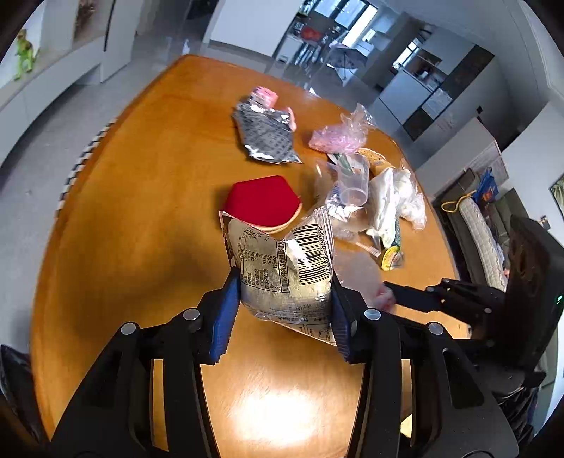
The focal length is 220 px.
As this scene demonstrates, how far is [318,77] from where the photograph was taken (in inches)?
102.25

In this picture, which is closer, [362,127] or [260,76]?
[362,127]

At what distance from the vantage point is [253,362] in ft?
0.522

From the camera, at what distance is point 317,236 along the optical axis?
3.54 inches

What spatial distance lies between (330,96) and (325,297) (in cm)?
272.0

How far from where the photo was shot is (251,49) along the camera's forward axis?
5.939 ft

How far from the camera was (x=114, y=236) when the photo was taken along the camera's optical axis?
154mm

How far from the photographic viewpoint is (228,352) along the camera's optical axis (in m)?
0.155

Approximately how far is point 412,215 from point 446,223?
1.732 m

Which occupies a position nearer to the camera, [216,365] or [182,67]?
[216,365]

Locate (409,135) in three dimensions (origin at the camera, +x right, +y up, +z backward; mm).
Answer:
(2149, 1540, -2980)

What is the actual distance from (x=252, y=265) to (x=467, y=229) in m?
2.054

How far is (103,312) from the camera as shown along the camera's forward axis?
0.120 metres

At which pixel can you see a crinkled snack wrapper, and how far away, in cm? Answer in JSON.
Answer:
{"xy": [282, 271], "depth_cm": 9.0}

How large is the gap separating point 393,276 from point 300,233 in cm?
27.8

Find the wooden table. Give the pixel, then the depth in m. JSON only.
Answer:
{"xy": [140, 218], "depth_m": 0.175}

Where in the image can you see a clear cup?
(352, 179)

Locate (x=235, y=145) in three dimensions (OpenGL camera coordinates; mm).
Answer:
(-65, 112, -284)

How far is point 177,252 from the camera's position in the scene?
0.179 meters

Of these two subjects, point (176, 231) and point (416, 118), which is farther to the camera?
point (416, 118)
